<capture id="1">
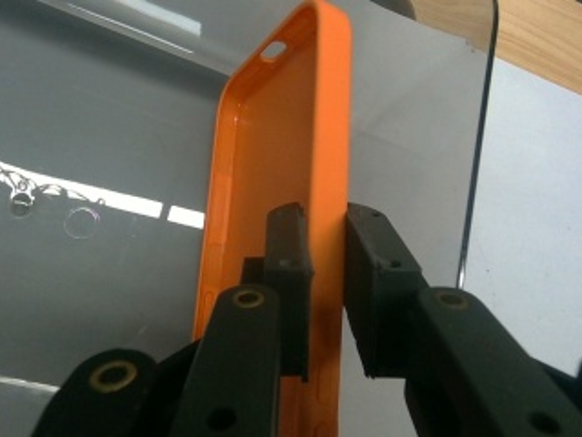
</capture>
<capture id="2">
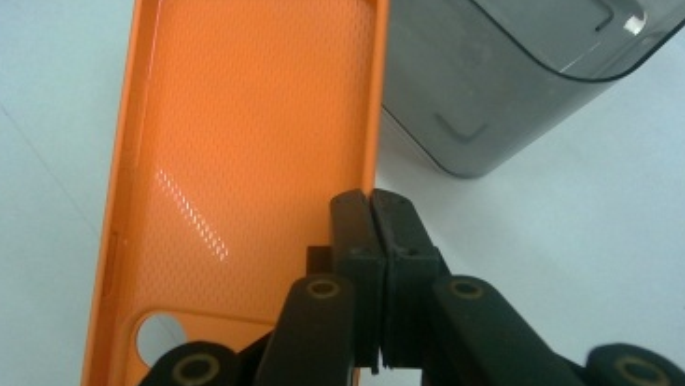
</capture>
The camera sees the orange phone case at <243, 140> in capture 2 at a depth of 10 centimeters.
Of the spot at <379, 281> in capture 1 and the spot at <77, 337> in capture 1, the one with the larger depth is the spot at <77, 337> in capture 1.
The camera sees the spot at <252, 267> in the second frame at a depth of 10 centimeters.
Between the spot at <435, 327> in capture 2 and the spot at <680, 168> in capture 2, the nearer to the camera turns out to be the spot at <435, 327> in capture 2.
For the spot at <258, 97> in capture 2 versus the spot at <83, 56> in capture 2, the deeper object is the spot at <83, 56> in capture 2.
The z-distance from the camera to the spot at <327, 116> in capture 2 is 10 centimeters.
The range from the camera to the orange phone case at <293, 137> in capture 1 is 13 centimeters.
